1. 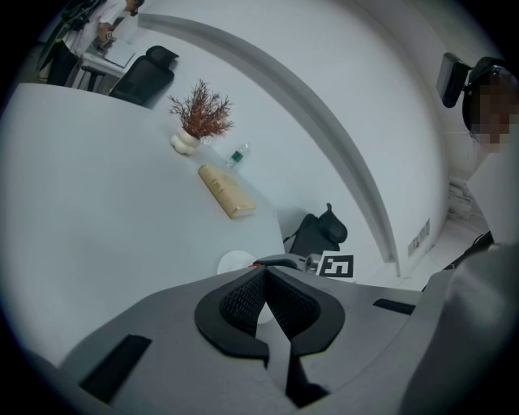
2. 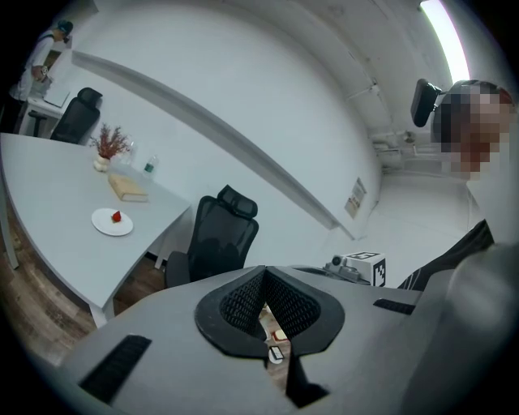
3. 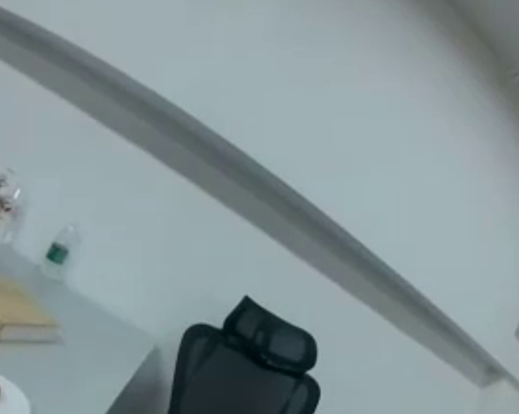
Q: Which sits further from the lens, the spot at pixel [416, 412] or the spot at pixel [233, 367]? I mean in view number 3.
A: spot at pixel [416, 412]
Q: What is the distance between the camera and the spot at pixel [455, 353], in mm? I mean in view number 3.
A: 1187
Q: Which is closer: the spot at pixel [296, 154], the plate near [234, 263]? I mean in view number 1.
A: plate near [234, 263]
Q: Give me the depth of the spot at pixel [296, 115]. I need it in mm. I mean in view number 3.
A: 1108
